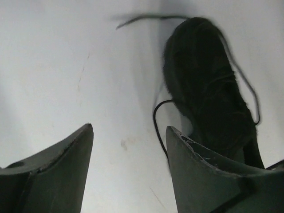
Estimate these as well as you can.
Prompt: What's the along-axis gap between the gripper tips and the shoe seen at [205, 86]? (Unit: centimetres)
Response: 10.1cm.

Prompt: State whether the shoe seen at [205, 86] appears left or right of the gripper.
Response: Right.

